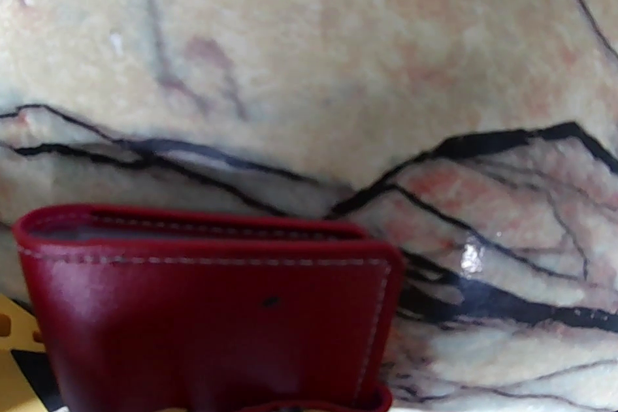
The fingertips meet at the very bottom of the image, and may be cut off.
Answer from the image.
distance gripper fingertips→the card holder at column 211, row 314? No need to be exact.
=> Close to 3 centimetres.
